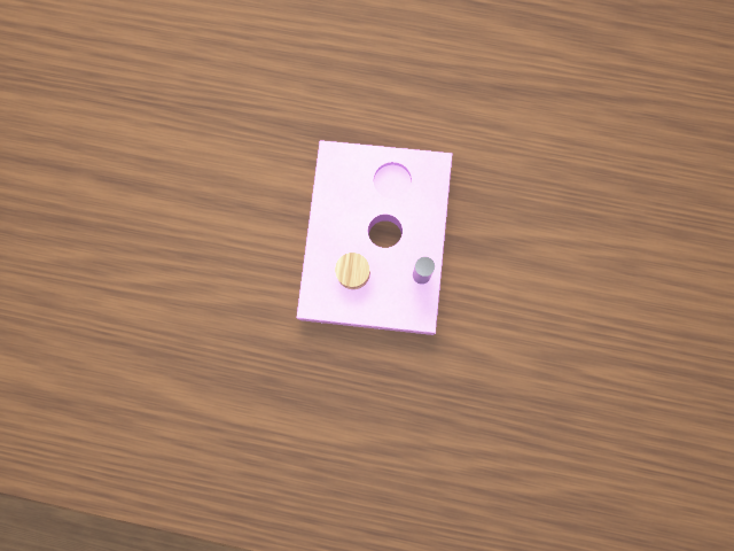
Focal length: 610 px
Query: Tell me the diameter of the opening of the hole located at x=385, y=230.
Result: 2.3 cm.
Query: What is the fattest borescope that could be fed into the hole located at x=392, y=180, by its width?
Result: 2.5 cm.
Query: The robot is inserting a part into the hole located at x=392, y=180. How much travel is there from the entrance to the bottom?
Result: 0.6 cm.
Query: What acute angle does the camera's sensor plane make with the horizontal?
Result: 10 degrees.
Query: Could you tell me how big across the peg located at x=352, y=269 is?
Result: 2.2 cm.
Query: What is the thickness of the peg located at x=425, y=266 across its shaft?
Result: 1.2 cm.
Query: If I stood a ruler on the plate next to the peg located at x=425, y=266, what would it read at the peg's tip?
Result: 3.2 cm.
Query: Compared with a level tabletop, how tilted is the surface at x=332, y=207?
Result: 0 degrees.
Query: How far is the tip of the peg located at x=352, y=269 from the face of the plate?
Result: 1.3 cm.
